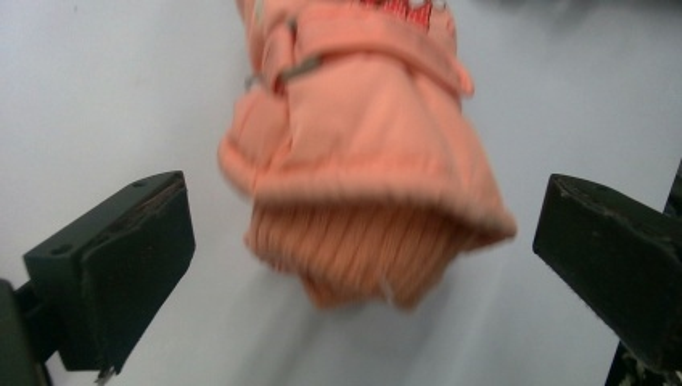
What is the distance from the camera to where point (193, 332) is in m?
0.162

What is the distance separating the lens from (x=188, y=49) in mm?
226

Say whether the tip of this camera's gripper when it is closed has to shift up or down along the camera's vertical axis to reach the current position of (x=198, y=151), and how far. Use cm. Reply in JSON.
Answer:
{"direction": "up", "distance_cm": 2.5}

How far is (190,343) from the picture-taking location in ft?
0.525

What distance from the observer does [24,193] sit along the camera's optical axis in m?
0.184

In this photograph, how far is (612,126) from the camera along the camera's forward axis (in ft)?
0.720

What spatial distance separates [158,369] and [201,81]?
0.528 ft

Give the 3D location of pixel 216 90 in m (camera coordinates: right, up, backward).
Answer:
(-0.077, 0.063, -0.214)

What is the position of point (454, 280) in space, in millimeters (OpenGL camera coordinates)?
(57, -44, -177)

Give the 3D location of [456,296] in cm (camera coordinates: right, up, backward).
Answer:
(5.7, -5.2, -17.4)

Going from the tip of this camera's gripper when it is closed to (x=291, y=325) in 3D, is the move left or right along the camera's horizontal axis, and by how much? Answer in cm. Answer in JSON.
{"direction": "left", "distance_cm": 3.3}

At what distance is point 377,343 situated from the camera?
164mm

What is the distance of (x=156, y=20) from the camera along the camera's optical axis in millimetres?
235

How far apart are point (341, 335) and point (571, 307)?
0.385ft

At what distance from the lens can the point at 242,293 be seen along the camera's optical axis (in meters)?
0.170

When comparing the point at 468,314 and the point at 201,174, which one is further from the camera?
the point at 201,174

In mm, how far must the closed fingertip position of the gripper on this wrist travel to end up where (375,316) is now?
81

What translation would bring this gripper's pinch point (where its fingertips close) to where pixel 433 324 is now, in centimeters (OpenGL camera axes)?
(3.5, -6.1, -5.7)

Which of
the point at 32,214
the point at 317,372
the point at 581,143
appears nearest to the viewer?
the point at 317,372

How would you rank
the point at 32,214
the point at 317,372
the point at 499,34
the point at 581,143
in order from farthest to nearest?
1. the point at 499,34
2. the point at 581,143
3. the point at 32,214
4. the point at 317,372

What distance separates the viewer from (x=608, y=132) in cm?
21.7

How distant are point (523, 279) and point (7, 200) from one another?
27.2 centimetres

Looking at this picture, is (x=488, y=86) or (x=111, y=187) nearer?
(x=111, y=187)

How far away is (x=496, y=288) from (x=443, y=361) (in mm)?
45

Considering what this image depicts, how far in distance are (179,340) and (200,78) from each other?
15.2 cm

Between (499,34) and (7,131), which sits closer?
(7,131)
